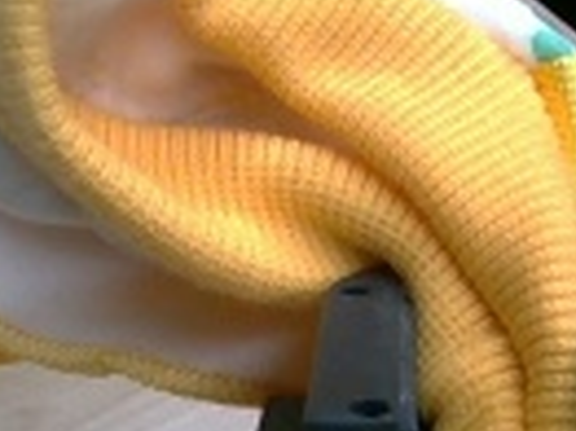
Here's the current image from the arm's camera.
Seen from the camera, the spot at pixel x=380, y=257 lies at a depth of 10 cm.
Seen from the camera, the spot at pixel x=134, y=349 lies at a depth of 12 cm.
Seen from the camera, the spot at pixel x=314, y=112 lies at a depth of 10 cm.
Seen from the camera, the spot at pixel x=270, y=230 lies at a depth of 10 cm.
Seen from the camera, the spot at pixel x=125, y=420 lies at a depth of 32 cm.
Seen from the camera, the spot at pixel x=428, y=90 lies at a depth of 10 cm.
